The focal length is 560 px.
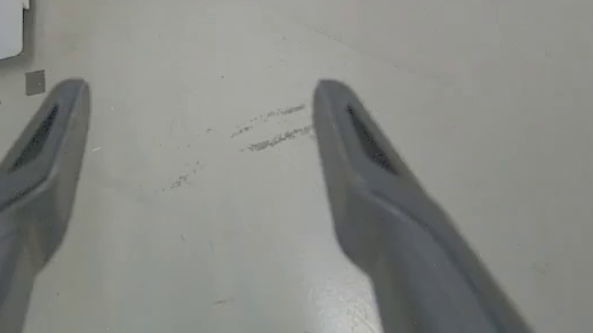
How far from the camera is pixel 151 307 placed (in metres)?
0.372

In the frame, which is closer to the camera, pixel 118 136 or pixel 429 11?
pixel 118 136

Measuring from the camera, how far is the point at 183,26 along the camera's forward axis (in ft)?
1.436

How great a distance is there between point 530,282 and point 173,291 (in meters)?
0.230

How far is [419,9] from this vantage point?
1.511 feet

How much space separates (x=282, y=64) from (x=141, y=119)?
0.384 feet

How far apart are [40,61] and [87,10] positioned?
5.8cm

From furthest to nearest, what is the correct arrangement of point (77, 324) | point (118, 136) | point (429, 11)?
1. point (429, 11)
2. point (118, 136)
3. point (77, 324)

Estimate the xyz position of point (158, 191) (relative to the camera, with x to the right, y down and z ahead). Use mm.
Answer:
(-99, 17, 398)

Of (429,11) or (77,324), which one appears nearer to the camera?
(77,324)

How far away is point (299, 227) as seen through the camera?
0.398 m

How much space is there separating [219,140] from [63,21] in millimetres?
168

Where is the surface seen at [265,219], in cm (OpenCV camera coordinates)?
(-2.3, 3.6, 39.9)

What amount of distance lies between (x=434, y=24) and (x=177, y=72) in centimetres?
20.4

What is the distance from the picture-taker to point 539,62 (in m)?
0.455

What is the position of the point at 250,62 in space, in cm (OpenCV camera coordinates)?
(-3.6, -8.2, 43.4)

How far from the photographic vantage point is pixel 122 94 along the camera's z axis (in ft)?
1.366

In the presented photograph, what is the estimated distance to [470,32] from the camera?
0.458m

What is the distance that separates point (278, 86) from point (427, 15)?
0.133m

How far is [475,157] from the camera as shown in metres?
0.426

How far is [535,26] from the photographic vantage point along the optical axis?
1.524 ft

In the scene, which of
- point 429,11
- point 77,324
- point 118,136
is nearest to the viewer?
point 77,324
